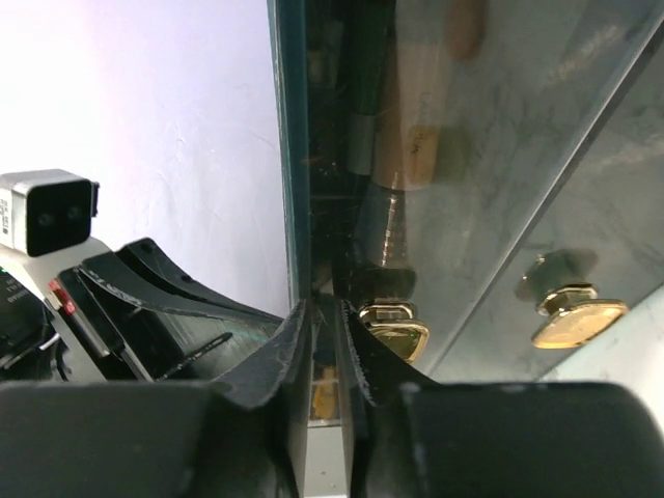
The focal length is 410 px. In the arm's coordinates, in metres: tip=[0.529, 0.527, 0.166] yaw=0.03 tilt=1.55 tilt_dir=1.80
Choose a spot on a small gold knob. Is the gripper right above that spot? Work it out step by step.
Small gold knob: at (390, 322)
Where the gripper would land: (402, 308)
Error right in the picture ≈ 0.007 m, after correcting for the viewing angle (in raw pixels, the point is left of the landing spot)
Error up in the picture ≈ -0.008 m
Picture right, in the arm's axes = (cos(yaw), sin(yaw)) = (cos(0.03), sin(0.03)) = (1.000, 0.030)
Picture up, in the arm's axes = (-sin(yaw), cos(yaw)) = (-0.030, 1.000)
Move = error right · picture right + error up · picture up = 0.007 · (1.000, 0.030) + (-0.008) · (-0.030, 1.000) = (0.007, -0.008) m
Goal = tip + move = (0.529, 0.527) + (0.007, -0.008) = (0.536, 0.519) m
Length of the move = √(0.007² + (-0.008)²) = 0.011 m
Lined up (within 0.02 m)? 0.011 < 0.02, so yes
